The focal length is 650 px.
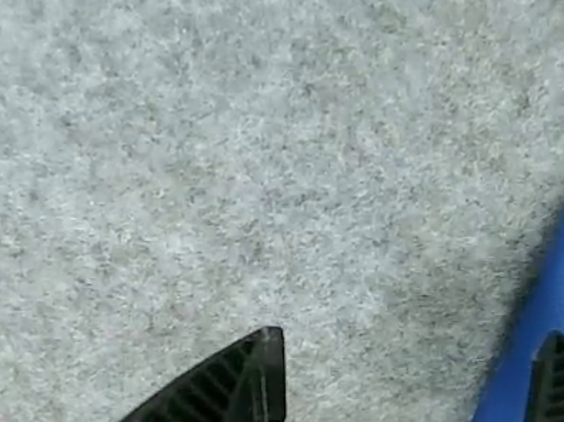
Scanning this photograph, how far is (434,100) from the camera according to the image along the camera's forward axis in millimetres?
154

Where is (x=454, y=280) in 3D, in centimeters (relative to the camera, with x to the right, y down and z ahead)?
(4.6, 1.8, 16.9)

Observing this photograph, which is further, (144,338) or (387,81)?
(144,338)

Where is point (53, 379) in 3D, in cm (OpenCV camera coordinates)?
(-6.4, 4.7, 18.4)

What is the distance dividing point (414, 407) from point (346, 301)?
39mm

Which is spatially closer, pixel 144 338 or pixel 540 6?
pixel 540 6

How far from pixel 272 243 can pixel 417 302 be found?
4.2cm

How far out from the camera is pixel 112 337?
178 millimetres

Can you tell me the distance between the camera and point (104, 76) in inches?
6.13

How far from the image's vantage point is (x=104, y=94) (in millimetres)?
157

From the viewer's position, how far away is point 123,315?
17.6 centimetres

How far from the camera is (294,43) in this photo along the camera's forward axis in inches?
5.97

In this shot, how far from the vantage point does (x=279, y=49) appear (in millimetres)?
152

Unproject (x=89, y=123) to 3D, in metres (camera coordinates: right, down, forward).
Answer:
(-0.046, -0.021, 0.159)

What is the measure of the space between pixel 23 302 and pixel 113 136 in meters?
0.05

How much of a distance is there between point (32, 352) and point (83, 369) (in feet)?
0.05

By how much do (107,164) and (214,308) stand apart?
47 millimetres

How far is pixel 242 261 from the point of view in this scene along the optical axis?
17.0 centimetres

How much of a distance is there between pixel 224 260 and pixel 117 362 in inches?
1.73

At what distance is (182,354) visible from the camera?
179mm

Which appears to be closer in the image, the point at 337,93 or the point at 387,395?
the point at 337,93
